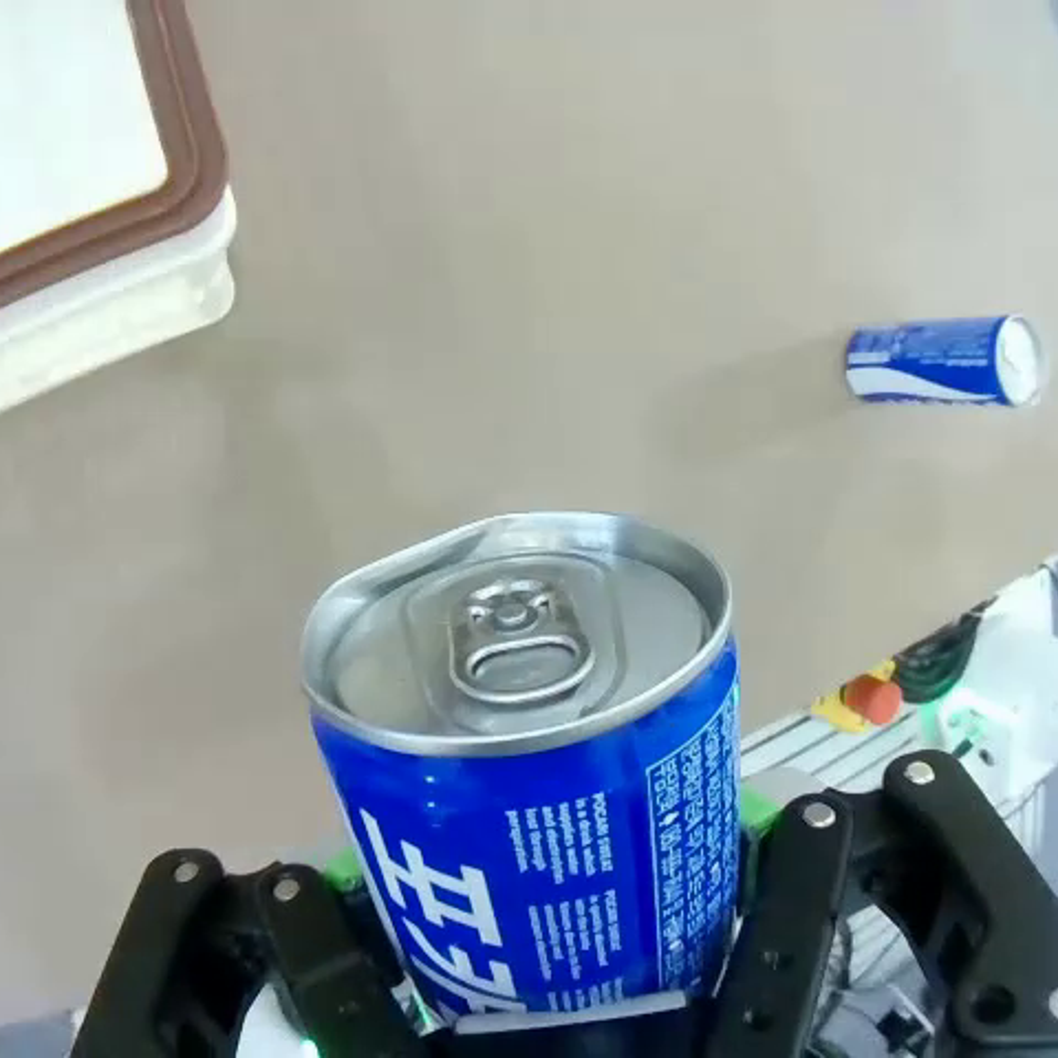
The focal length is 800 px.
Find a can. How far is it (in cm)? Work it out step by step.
Pixel: (521, 682)
Endpoints: (334, 783), (738, 743)
Apparent size = sqrt((738 - 334)**2 + (783 - 743)**2) = 406 px
Physical size ~ 4.8 cm
Distance = focal length * physical size / apparent size = 800 * 4.8 / 406 = 9.5 cm
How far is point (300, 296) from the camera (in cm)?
38.1
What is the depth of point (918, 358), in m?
0.418
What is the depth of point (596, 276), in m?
0.425
